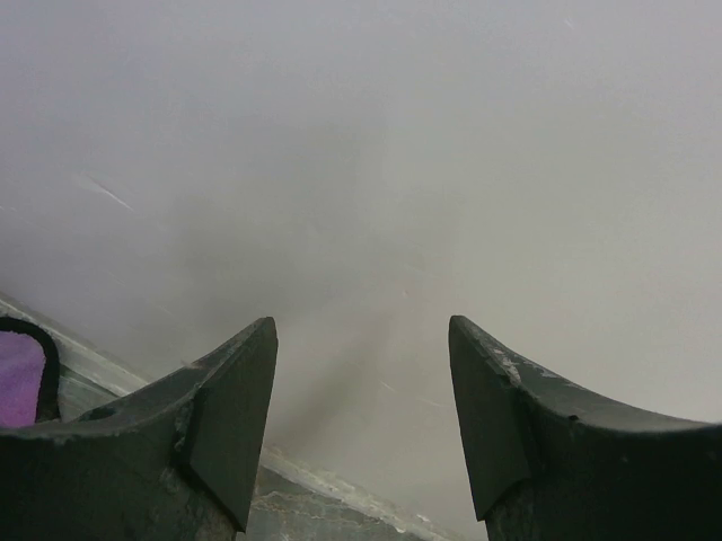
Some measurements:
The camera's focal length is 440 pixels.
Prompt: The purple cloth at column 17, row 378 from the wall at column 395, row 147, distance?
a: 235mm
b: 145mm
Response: a

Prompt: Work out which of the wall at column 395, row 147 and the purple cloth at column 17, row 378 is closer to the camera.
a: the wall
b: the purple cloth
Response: a

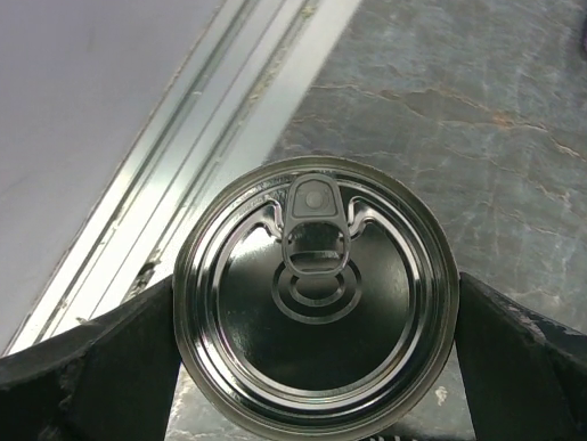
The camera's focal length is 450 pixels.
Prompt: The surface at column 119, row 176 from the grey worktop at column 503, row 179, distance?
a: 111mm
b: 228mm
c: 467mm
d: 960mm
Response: b

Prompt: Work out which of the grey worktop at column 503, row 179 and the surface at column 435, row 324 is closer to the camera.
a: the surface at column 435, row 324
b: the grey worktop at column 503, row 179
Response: a

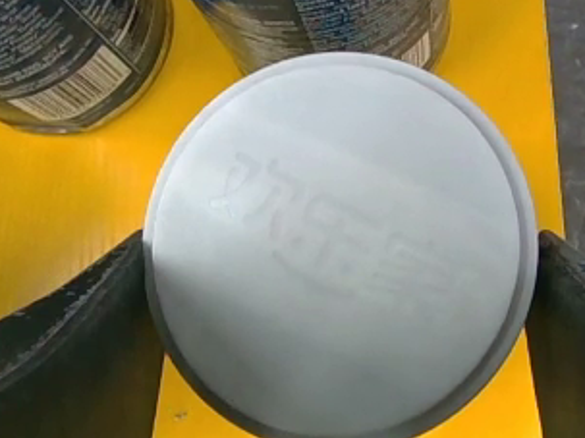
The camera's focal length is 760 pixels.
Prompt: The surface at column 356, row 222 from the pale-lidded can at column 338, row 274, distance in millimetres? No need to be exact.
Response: 9mm.

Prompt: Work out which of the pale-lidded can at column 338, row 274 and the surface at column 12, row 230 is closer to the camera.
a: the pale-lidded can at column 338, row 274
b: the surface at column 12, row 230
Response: a

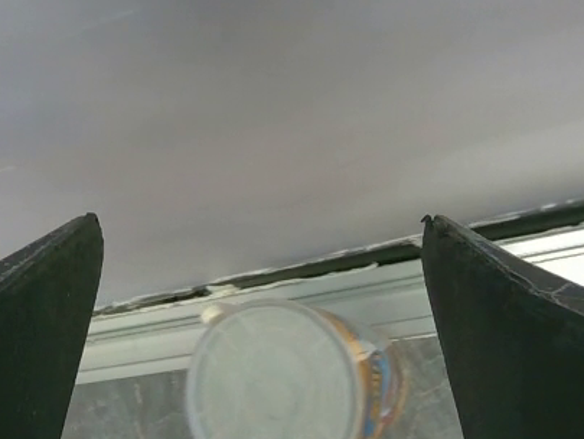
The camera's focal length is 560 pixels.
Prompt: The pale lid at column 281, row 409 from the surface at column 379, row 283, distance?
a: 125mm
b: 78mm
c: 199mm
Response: c

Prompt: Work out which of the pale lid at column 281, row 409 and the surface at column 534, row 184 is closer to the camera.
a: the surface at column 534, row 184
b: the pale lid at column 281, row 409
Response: b

